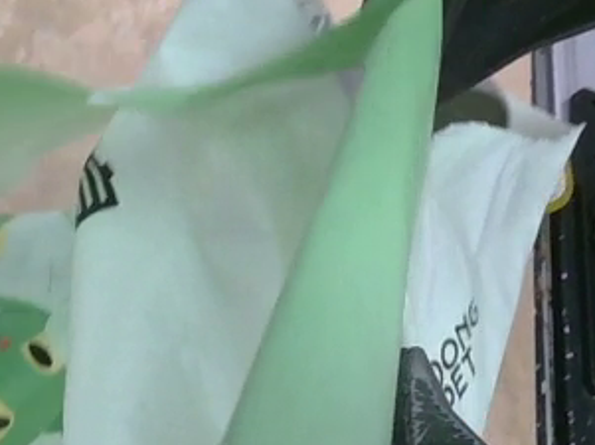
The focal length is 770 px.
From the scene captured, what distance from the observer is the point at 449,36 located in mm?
161

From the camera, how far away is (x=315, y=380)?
0.087m

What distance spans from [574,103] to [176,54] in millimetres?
372

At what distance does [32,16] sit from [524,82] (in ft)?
0.942

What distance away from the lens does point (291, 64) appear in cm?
16.1

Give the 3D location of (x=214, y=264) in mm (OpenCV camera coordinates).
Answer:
(-17, 9, 171)

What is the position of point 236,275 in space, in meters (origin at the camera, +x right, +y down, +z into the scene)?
(-0.012, 0.011, 0.169)

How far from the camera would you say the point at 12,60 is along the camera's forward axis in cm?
36.8

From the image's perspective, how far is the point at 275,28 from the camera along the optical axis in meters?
0.170

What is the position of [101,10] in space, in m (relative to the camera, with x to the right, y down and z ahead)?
(-0.092, -0.102, 0.392)

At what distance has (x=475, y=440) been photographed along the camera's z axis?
0.314ft

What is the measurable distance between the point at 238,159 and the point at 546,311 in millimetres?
313

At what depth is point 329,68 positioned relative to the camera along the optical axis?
0.159 metres

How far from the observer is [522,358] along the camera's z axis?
1.363 feet

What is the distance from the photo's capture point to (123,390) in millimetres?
165
